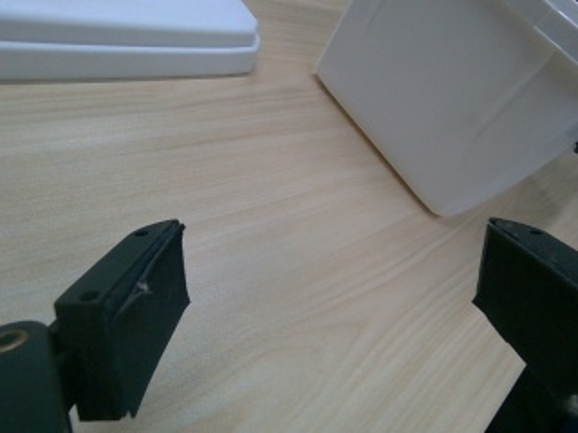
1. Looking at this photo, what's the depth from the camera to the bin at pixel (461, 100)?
The bin at pixel (461, 100) sits about 26.5 centimetres away.
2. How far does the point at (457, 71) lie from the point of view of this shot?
I'd say 26.1 centimetres.
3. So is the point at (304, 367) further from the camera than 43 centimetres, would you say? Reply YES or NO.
NO
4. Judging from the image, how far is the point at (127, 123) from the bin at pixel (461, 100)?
Estimated: 21.8 centimetres.
